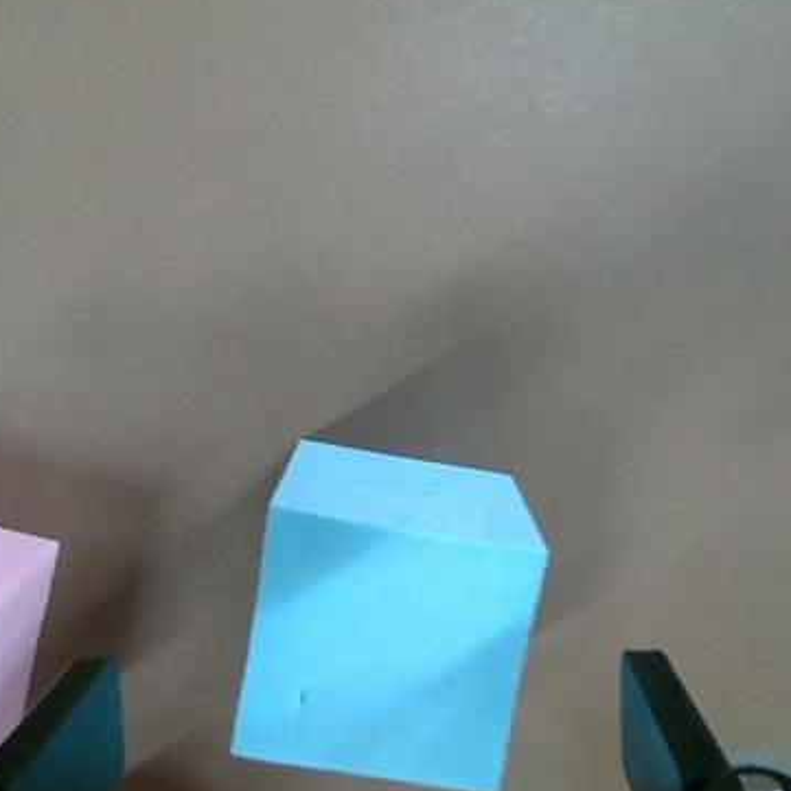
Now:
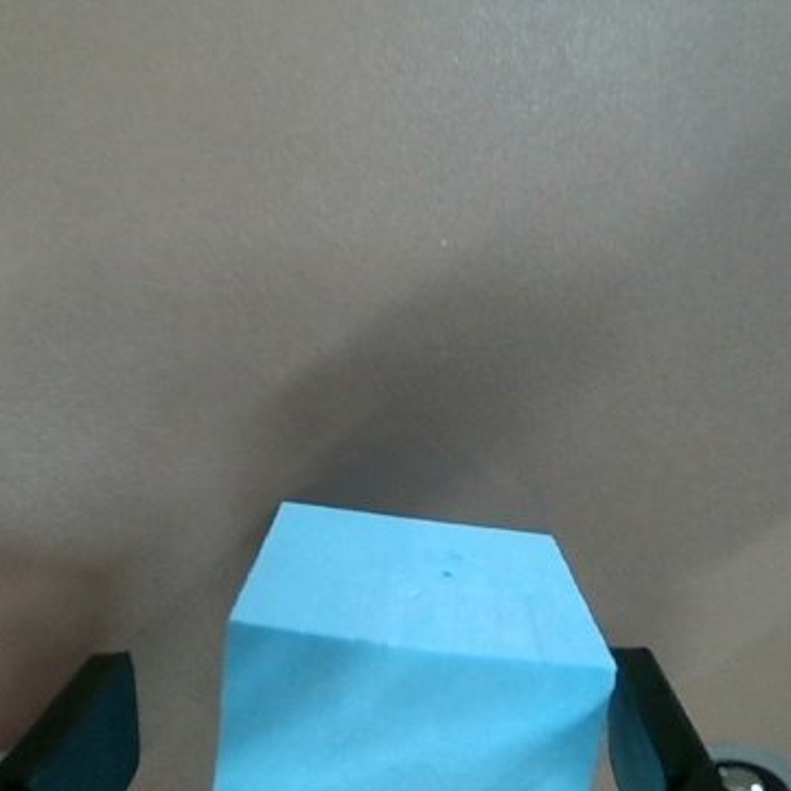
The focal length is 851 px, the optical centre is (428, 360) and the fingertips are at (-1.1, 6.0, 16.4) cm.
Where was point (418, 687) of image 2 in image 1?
[403, 557]
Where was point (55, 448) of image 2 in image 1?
[123, 389]
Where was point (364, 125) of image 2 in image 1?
[378, 148]
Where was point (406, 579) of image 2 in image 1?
[397, 493]
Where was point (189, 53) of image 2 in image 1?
[244, 86]
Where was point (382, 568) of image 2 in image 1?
[379, 485]
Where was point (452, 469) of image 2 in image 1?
[434, 421]
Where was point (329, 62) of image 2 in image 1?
[353, 97]
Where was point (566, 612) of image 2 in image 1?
[516, 519]
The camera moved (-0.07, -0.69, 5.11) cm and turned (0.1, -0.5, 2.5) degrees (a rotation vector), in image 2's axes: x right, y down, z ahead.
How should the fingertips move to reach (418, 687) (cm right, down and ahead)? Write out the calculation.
Same point in image 1: (403, 557)
Lens distortion: small
With the camera's turn undone = (403, 557) rotated by (-0.1, 0.5, -2.5) degrees = (419, 559)
Disparity in y = 559 - 687 = -128 px
Pixels from centre = 559 - 360 = 199 px
Depth = (focal length * move down - pixels from centre * move ahead) / disparity = (851 * (-0.69) - 199 * 5.11) / (-128) = (-587.19 - 1016.89) / (-128) = -1604.08 / (-128) = 12.5 cm
Right of the camera = (x - centre x) * depth / focal length = (418 - 428) * 12.5 / 851 = -0.1 cm
Down from the camera = (y - centre y) * depth / focal length = (687 - 360) * 12.5 / 851 = 4.8 cm
Offset = (right, down, depth) - fingertips = (-0.1, 4.8, 12.5) - (-1.1, 6.0, 16.4) = (1.0, -1.2, -3.9) cm
Between the fingers? maybe
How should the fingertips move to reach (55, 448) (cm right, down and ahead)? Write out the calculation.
Same point in image 1: (123, 389)
Lens distortion: small
With the camera's turn undone = (123, 389) rotated by (-0.1, 0.5, -2.5) degrees = (133, 403)
Disparity in x = 133 - 55 = 78 px
Pixels from centre = 133 - 428 = -295 px
Depth = (focal length * move right - pixels from centre * move ahead) / disparity = (851 * (-0.07) - (-295) * 5.11) / 78 = (-59.57 - (-1507.45)) / 78 = 1447.88 / 78 = 18.6 cm
Right of the camera = (x - centre x) * depth / focal length = (55 - 428) * 18.6 / 851 = -8.2 cm
Down from the camera = (y - centre y) * depth / focal length = (448 - 360) * 18.6 / 851 = 1.9 cm
Offset = (right, down, depth) - fingertips = (-8.2, 1.9, 18.6) - (-1.1, 6.0, 16.4) = (-7.1, -4.1, 2.2) cm
Between the fingers? no
